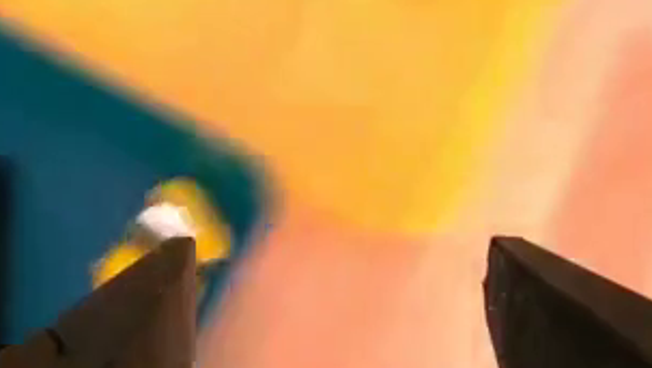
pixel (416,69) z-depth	0.326 m
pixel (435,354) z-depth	0.301 m
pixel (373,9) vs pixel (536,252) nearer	Pixel (536,252)
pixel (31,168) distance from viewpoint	0.297 m
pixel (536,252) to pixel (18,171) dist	0.257 m
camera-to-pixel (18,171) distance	0.296 m
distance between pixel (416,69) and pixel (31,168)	0.180 m
